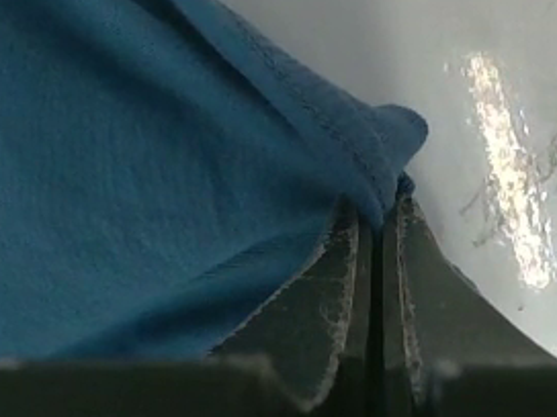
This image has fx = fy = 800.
Tell me if the point at [388, 354] is nearer to the camera than 0.04 metres. Reply YES or NO.
NO
Camera-to-point at [312, 213] range, in metres? Number only.
0.160
So how far away from us is the point at [396, 45] in this picture, in metres? Number only.
0.183
Estimate how far from the lens the point at [17, 152] is. (Unit: metres) Number only.
0.171
Check whether the distance from the camera to the point at [279, 262] is below 0.3 metres. Reply YES or NO.
YES
